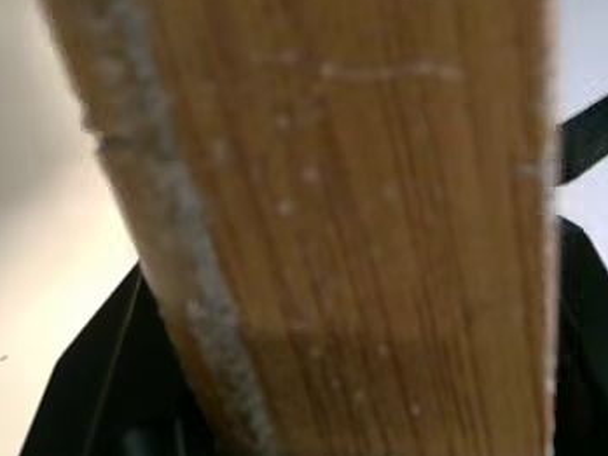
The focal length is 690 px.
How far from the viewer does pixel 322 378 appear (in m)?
0.059

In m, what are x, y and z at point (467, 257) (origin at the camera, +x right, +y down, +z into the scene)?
(0.013, 0.002, 0.054)

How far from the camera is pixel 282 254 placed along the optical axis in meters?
0.055

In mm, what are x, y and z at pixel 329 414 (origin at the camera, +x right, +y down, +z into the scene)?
(2, 16, 61)

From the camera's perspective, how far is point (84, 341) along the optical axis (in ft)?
0.232

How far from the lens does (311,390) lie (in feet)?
0.196

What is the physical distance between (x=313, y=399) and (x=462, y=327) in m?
0.014

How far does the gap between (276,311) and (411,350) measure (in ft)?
0.037

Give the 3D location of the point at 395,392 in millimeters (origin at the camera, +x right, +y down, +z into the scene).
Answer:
(8, 14, 59)

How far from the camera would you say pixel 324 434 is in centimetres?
6.2

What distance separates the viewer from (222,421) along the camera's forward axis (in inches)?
2.50

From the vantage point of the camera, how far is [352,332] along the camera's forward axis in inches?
2.24

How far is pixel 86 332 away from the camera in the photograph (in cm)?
7.2

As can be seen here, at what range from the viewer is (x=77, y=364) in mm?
68
